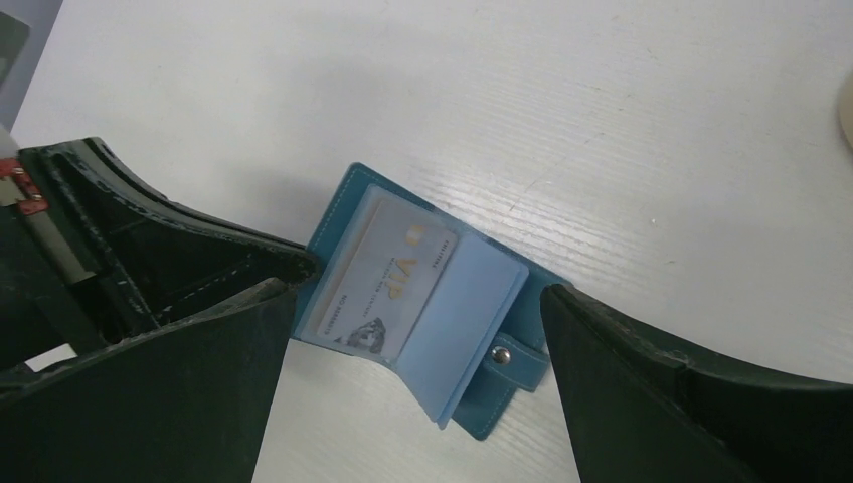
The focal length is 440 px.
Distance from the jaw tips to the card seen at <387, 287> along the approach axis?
About 2.2 in.
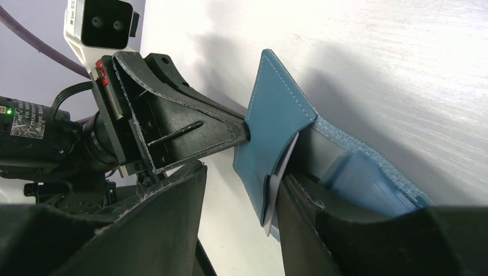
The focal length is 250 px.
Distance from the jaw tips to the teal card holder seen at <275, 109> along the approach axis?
About 0.7 in.
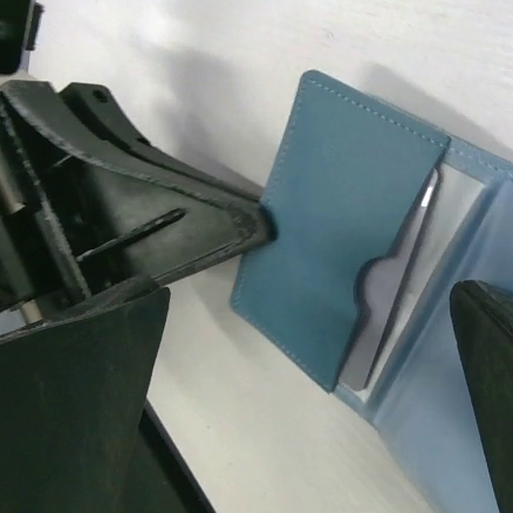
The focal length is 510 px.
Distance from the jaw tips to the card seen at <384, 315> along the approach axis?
About 0.3 in.
